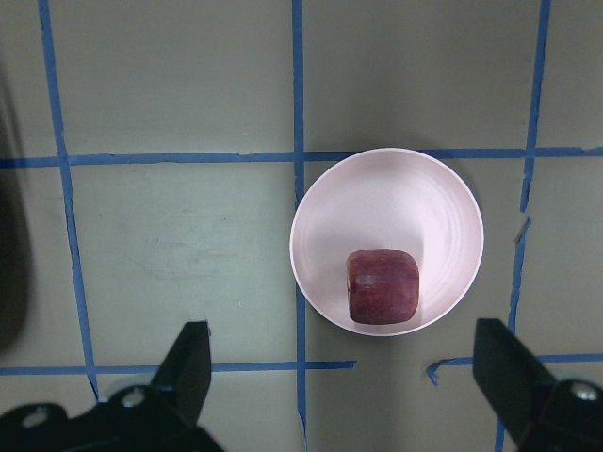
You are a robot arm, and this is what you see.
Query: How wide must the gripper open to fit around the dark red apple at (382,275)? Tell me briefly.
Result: Best guess: 6.5 cm.
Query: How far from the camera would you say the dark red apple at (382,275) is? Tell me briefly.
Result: That's 40.2 cm.
